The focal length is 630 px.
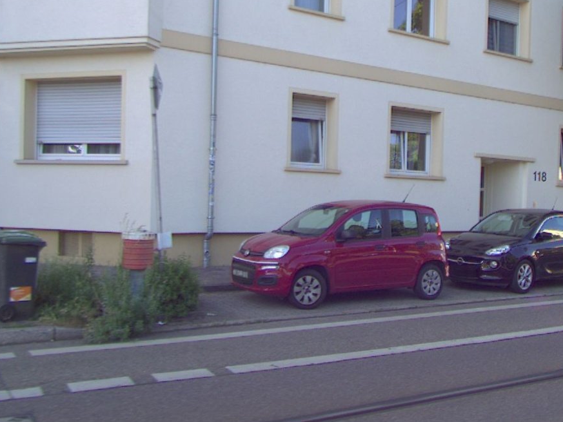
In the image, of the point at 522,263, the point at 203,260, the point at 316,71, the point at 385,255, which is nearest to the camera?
the point at 385,255

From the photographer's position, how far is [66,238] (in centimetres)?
1244

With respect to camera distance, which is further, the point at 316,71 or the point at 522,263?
the point at 316,71

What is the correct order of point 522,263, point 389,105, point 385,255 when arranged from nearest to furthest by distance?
1. point 385,255
2. point 522,263
3. point 389,105

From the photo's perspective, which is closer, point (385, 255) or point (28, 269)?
point (28, 269)

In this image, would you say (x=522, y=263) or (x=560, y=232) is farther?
(x=560, y=232)

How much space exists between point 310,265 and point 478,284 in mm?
4163

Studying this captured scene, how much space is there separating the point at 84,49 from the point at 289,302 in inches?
243

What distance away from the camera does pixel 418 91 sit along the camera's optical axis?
576 inches

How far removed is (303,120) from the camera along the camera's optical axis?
46.1 ft

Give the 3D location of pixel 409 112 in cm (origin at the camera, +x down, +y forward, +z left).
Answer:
(-226, 1497, -304)

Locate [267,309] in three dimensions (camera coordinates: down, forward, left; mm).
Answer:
(1301, 8735, 179)

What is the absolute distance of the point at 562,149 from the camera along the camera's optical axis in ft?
59.8

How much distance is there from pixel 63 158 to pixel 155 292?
17.9ft

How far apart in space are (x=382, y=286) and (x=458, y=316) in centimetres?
278

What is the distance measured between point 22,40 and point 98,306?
20.9ft

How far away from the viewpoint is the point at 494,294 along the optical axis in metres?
10.6

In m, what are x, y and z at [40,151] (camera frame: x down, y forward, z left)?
(-1.12, 12.62, 4.67)

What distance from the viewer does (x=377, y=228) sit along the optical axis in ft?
32.6

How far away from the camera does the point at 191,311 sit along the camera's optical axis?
8.26m

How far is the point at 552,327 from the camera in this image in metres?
7.55

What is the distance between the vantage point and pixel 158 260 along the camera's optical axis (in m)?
8.35

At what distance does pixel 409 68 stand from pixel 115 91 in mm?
6588
